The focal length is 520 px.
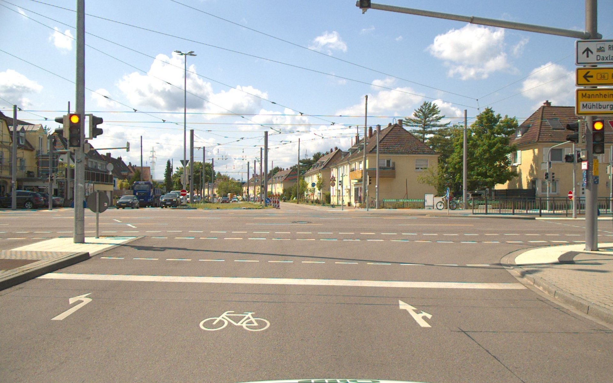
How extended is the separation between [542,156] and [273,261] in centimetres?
4463

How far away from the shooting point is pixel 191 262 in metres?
10.6

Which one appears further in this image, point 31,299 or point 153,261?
point 153,261

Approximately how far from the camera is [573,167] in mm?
49363

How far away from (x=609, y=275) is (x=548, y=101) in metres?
5.76

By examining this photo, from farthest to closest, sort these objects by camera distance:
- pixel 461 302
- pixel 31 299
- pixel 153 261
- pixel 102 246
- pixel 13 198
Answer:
1. pixel 13 198
2. pixel 102 246
3. pixel 153 261
4. pixel 461 302
5. pixel 31 299

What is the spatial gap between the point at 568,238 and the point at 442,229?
4.09 m

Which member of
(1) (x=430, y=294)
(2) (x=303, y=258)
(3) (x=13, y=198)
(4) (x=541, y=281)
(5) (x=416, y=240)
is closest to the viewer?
(1) (x=430, y=294)

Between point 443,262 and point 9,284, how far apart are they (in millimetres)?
8212

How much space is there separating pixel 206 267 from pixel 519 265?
643cm

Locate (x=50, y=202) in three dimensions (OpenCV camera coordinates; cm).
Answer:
(-2443, 128, 4825)

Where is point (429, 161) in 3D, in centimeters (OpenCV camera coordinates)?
(1464, -313, 6407)

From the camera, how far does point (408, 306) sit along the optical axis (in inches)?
280

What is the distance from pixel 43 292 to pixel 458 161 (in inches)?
1840

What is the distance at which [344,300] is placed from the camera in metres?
7.29

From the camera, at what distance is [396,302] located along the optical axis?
24.1 ft

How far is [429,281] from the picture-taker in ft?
29.3

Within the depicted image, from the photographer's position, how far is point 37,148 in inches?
2406

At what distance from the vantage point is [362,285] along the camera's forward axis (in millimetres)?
8418

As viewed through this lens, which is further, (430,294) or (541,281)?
(541,281)

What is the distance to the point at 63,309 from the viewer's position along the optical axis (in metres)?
6.34

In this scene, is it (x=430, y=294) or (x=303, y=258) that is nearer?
(x=430, y=294)

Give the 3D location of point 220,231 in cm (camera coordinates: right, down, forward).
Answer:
(-301, 136, 1697)
